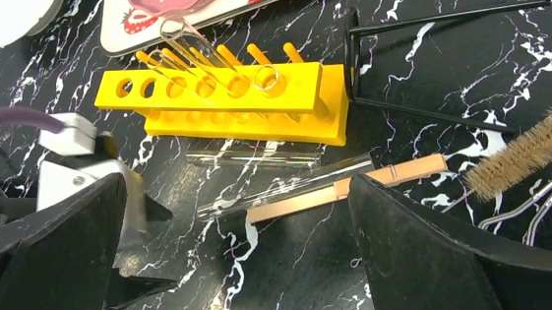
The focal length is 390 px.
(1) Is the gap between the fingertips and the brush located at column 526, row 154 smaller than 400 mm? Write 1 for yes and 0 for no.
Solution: 1
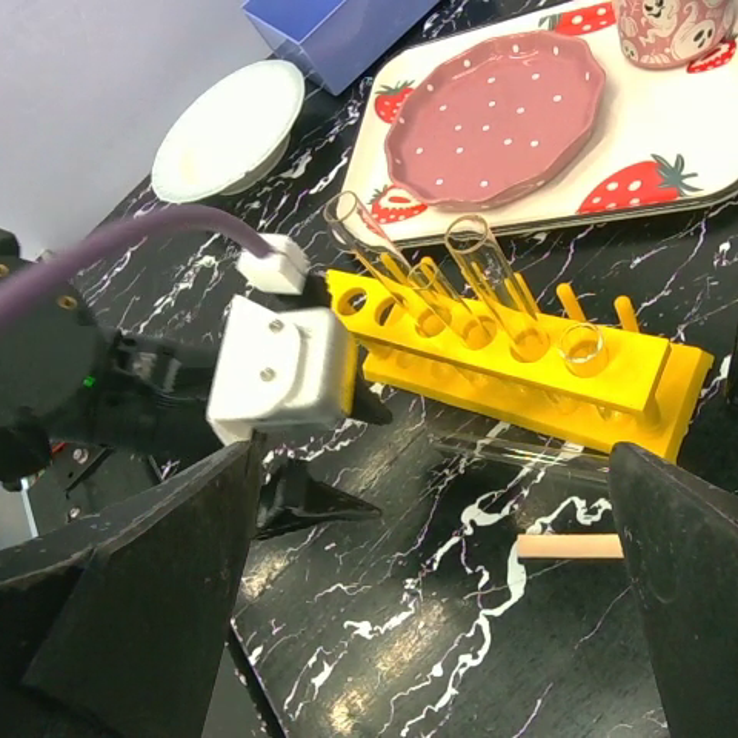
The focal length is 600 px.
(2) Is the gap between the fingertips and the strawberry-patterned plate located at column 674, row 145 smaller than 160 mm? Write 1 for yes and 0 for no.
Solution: 0
